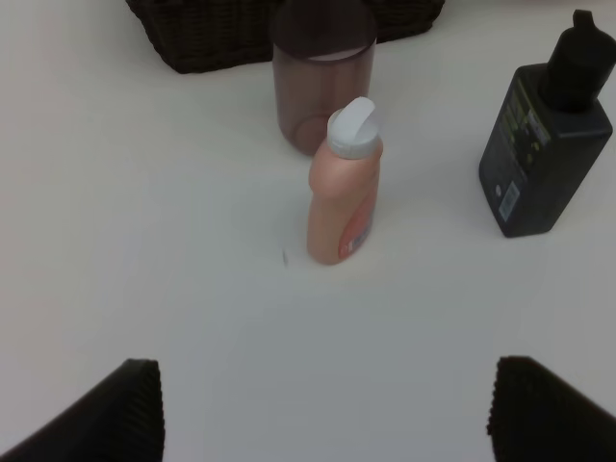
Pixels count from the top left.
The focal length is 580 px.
Q: What's the camera depth reading for the pinkish cup @ (321, 77)?
A: 0.369 m
Q: How far from the camera would you say the dark green pump bottle @ (548, 143) is?
A: 0.328 m
Q: What distance separates the spot at pixel (272, 376) from the camera?
A: 0.356 m
Q: Which is at a greater distance from the camera, the small pink bottle @ (343, 192) or the spot at pixel (421, 260)?
A: the spot at pixel (421, 260)
Q: Between the spot at pixel (366, 49) and the spot at pixel (14, 165), which is at greater depth?
A: the spot at pixel (14, 165)
Q: Need the farther of the spot at pixel (175, 432) and the spot at pixel (258, 220) from the camera.
A: the spot at pixel (258, 220)
Q: Estimate the distance between the camera and the spot at pixel (316, 325).
A: 0.376 m
